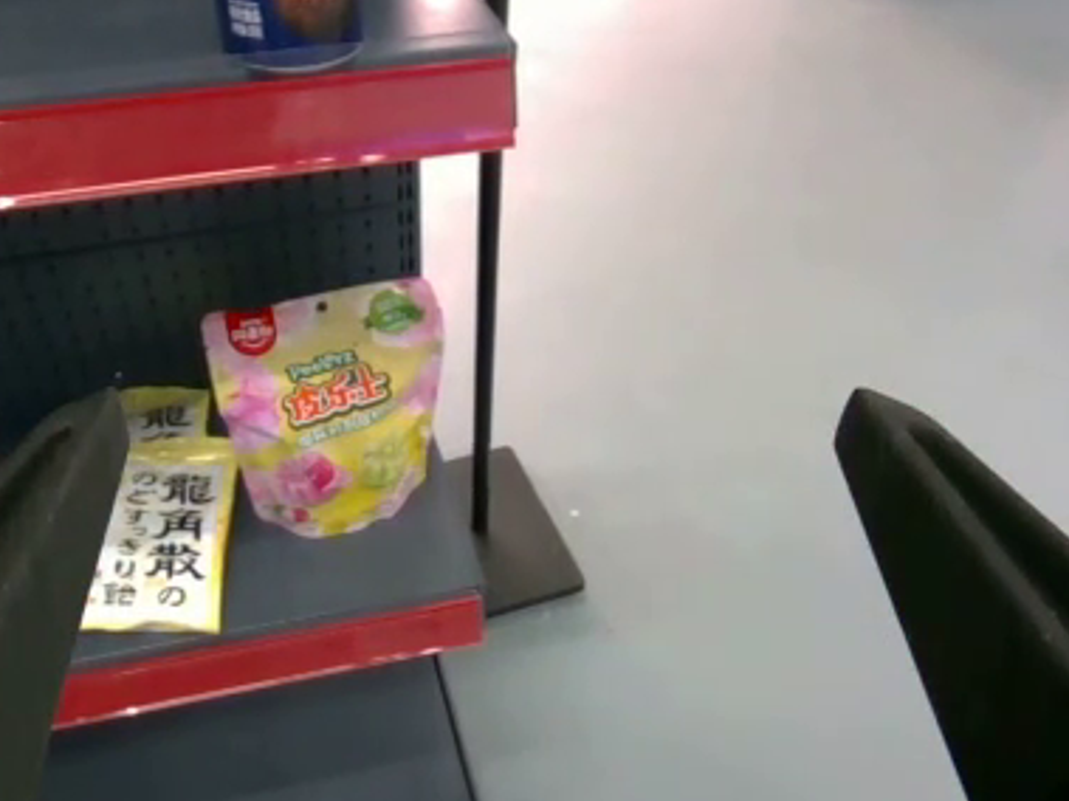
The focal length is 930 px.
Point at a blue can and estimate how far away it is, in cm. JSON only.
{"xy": [311, 29], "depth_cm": 38.8}
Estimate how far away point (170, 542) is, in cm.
73.0
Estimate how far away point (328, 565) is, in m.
0.742
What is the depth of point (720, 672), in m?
1.306
